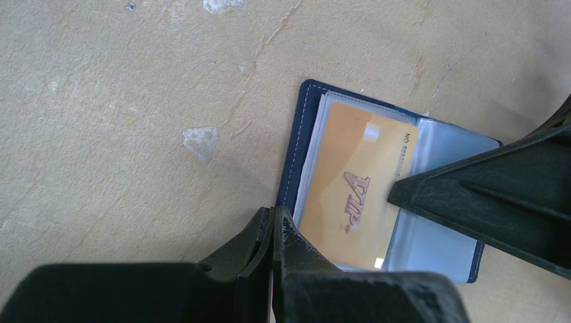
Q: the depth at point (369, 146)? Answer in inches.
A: about 6.4 inches
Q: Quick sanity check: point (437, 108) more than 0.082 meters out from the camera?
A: yes
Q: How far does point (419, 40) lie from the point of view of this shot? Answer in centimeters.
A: about 17.9 centimeters
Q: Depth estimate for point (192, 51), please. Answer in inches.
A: about 5.3 inches
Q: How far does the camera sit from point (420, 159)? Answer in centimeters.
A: about 17.1 centimeters
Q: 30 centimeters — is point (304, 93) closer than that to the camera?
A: yes
